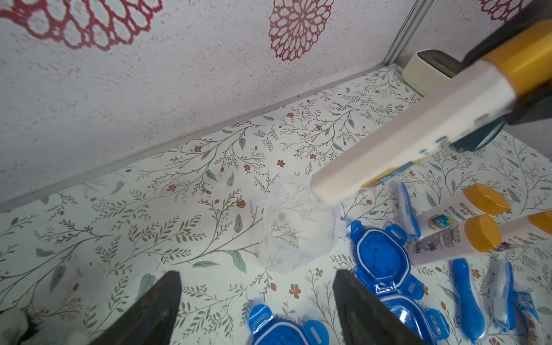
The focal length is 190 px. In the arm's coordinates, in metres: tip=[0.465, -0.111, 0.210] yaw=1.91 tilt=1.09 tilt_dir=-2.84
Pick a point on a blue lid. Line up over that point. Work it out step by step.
Blue lid: at (271, 331)
Where the gripper would land: (252, 303)
Offset right in the image ≈ 0.024 m
Offset up in the image ≈ -0.029 m
Image right, in the arm's axes = (cos(yaw), sin(yaw)) = (cos(1.91), sin(1.91)) = (-0.333, 0.943)
Image up, in the arm's axes = (-sin(yaw), cos(yaw)) = (-0.943, -0.333)
Move = offset right · image right + offset up · image up = 0.024 · (-0.333, 0.943) + (-0.029) · (-0.943, -0.333) = (0.019, 0.032) m
Goal = tip + move = (0.465, -0.111) + (0.019, 0.032) = (0.484, -0.079) m
Distance to move = √(0.019² + 0.032²) = 0.037 m
Lined up before the move (within 0.02 m)? 0.037 ≥ 0.02, so no
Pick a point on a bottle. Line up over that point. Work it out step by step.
Bottle: at (474, 236)
Where the gripper would land: (252, 303)
Offset right in the image ≈ 0.260 m
Offset up in the image ≈ 0.058 m
Image right, in the arm's axes = (cos(yaw), sin(yaw)) = (cos(1.91), sin(1.91)) = (-0.333, 0.943)
Image up, in the arm's axes = (-sin(yaw), cos(yaw)) = (-0.943, -0.333)
Move = offset right · image right + offset up · image up = 0.260 · (-0.333, 0.943) + 0.058 · (-0.943, -0.333) = (-0.141, 0.226) m
Goal = tip + move = (0.465, -0.111) + (-0.141, 0.226) = (0.324, 0.115) m
Distance to move = √((-0.141)² + 0.226²) = 0.266 m
Lined up before the move (within 0.02 m)? 0.266 ≥ 0.02, so no
